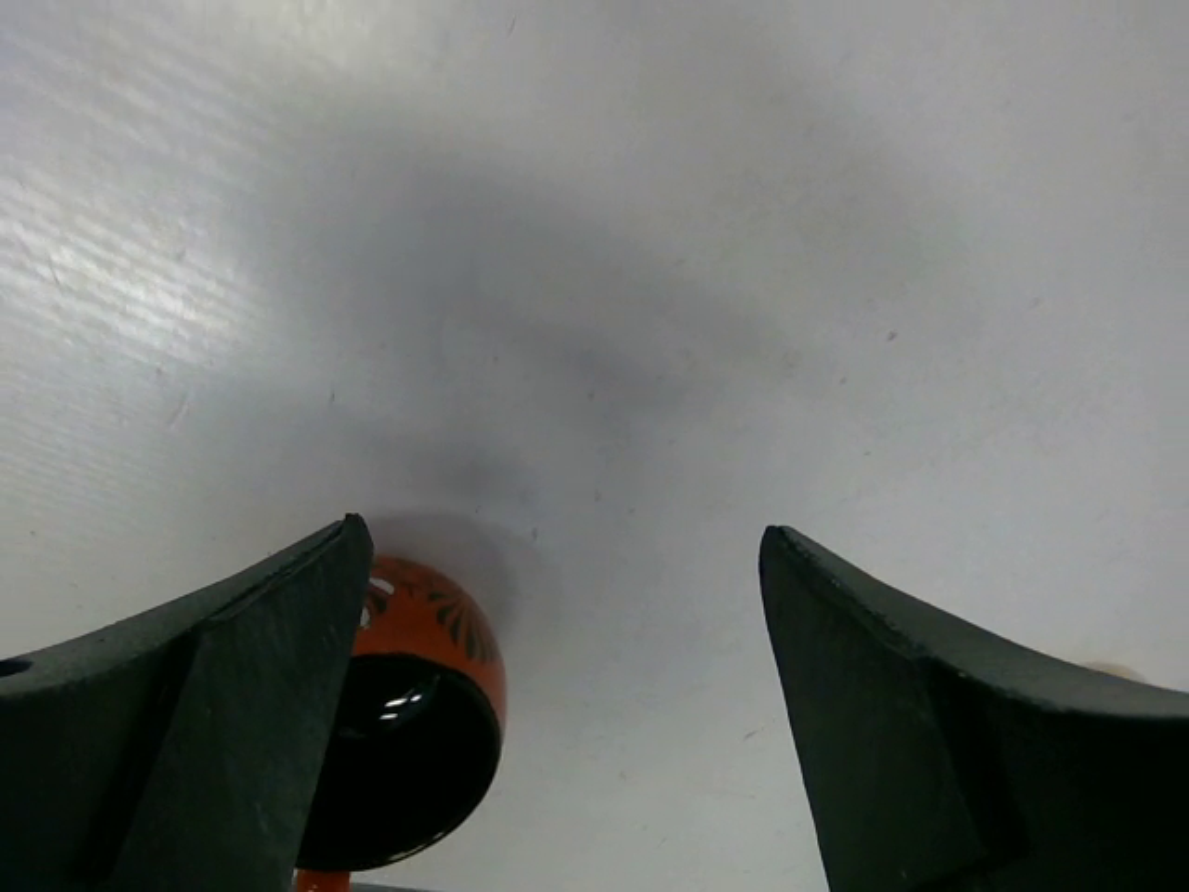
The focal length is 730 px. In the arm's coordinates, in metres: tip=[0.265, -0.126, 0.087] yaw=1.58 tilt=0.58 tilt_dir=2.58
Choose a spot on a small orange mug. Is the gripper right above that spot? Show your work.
Small orange mug: pixel (415, 747)
Spot straight below the gripper: (484, 408)
Gap right in the picture: about -0.034 m
Gap up in the picture: about -0.100 m
Picture right, in the arm's axes = (cos(yaw), sin(yaw)) = (cos(1.58), sin(1.58)) = (-0.009, 1.000)
Picture up, in the arm's axes = (-sin(yaw), cos(yaw)) = (-1.000, -0.009)
Move = gap right * picture right + gap up * picture up = -0.034 * (-0.009, 1.000) + (-0.100) * (-1.000, -0.009) = (0.100, -0.033) m
New position = tip + move = (0.265, -0.126) + (0.100, -0.033) = (0.365, -0.159) m
Distance to move = sqrt(0.100^2 + (-0.033)^2) = 0.105 m
Lined up (within 0.02 m)? 0.105 >= 0.02, so no
